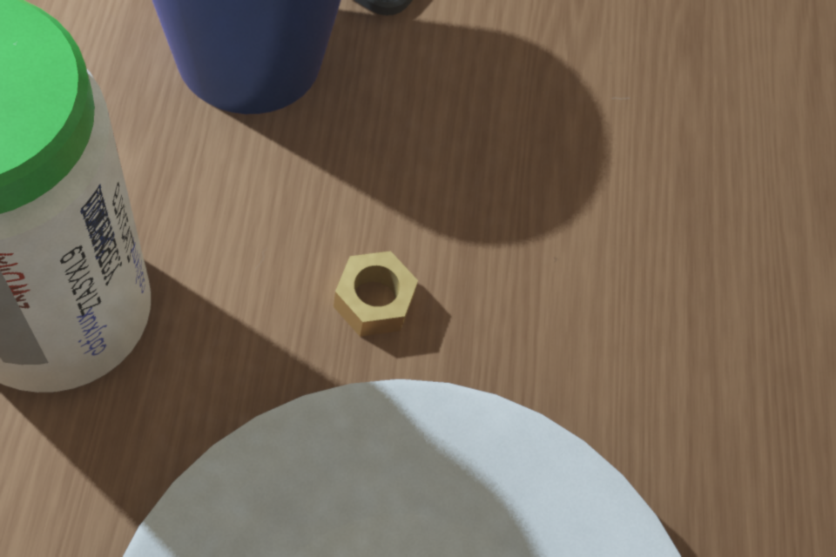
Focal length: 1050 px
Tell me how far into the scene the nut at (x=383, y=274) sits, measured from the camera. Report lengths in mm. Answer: 378 millimeters
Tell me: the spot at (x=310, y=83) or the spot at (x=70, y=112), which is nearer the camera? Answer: The spot at (x=70, y=112)
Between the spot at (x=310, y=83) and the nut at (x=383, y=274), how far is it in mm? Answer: 89 millimeters
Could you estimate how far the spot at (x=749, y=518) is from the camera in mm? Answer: 363 millimeters
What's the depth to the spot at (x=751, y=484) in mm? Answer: 369 millimeters
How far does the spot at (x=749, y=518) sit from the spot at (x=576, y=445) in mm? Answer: 71 millimeters
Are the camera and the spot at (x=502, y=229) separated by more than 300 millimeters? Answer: Yes
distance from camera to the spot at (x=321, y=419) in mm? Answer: 340 millimeters
